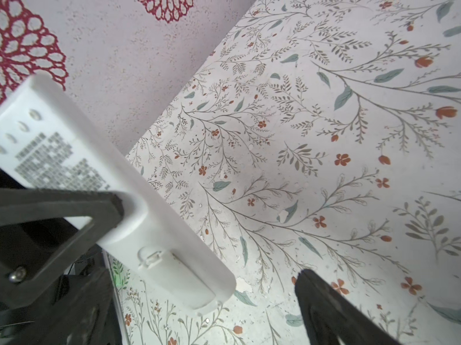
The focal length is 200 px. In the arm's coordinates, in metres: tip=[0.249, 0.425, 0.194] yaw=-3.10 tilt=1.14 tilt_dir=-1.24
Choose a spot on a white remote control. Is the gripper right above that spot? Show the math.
White remote control: at (39, 138)
Spot straight below the gripper: (285, 293)
Gap right in the image ~ -0.047 m
Gap up in the image ~ 0.054 m
Image right, in the arm's axes = (cos(yaw), sin(yaw)) = (cos(-3.10), sin(-3.10)) = (-0.999, -0.042)
Image up, in the arm's axes = (-sin(yaw), cos(yaw)) = (0.042, -0.999)
Move = gap right * image right + gap up * image up = -0.047 * (-0.999, -0.042) + 0.054 * (0.042, -0.999) = (0.049, -0.052) m
Goal = tip + move = (0.249, 0.425) + (0.049, -0.052) = (0.298, 0.373) m
Distance to move = sqrt(0.049**2 + (-0.052)**2) = 0.071 m
Lined up (within 0.02 m)? 0.071 >= 0.02, so no
